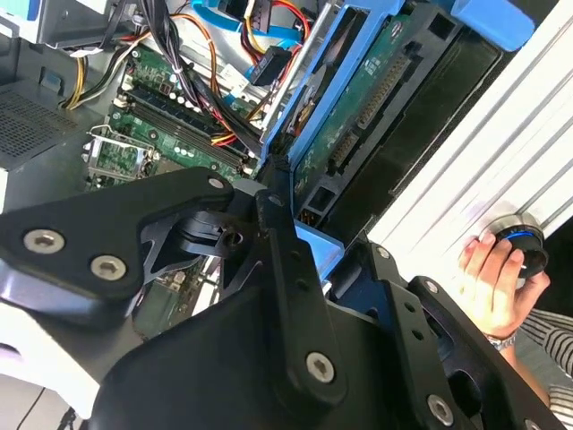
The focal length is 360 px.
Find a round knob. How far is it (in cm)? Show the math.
Location: (524, 242)
Edge pixels: (505, 215), (542, 270)
Size in the image = √((542 - 505)² + (270 - 215)²) = 66 px
Physical size ≈ 7.5 cm
Distance = focal length × physical size / size in the image = 360 × 7.5 / 66 = 40.9 cm
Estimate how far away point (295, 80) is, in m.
0.234
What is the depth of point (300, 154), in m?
0.151
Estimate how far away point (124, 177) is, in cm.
41.8
